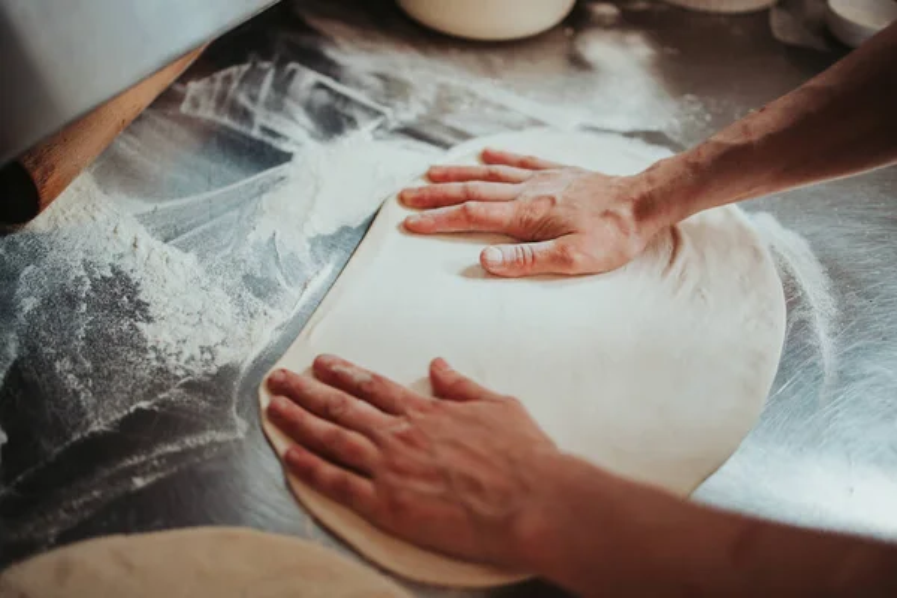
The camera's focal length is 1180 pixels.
Input: Edge to edge, how wide is the round pizza dough near x=561, y=341?
Output: 13.4 in
Input: In this picture, how far from the camera is the round pizza dough near x=561, y=341?
Output: 30.1 in
